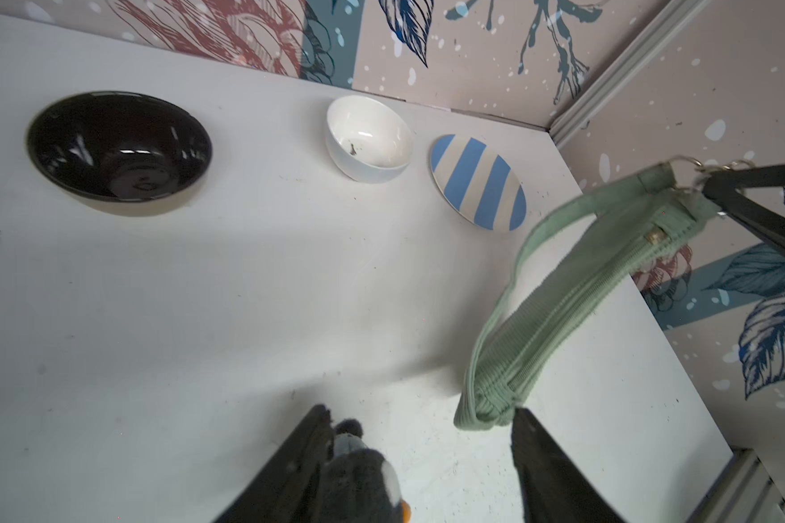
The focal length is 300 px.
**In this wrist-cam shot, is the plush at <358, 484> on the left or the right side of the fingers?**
Left

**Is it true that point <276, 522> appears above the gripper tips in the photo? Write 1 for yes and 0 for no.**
0

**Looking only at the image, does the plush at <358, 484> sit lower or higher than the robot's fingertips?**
Lower

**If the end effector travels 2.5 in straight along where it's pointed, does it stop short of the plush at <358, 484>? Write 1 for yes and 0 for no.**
0

